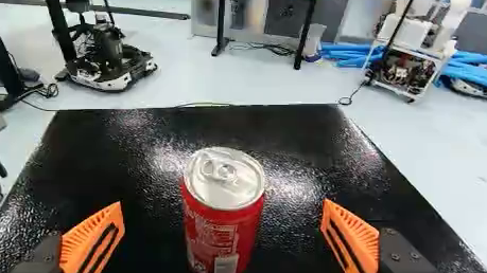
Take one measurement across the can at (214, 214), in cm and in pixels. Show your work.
Physical span ≈ 5.5 cm
Edges: (183, 214), (261, 214)
Span in pixels = 261 - 183 = 78 px
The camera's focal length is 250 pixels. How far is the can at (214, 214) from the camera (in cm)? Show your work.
Distance from the camera = focal length * physical span / span in pixels = 250 * 5.5 / 78 = 17.6 cm
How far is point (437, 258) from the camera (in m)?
0.241
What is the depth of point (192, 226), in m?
0.182
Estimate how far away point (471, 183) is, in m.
1.535
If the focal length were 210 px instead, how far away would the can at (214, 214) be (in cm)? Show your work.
Distance from the camera = focal length * physical span / span in pixels = 210 * 5.5 / 78 = 14.8 cm
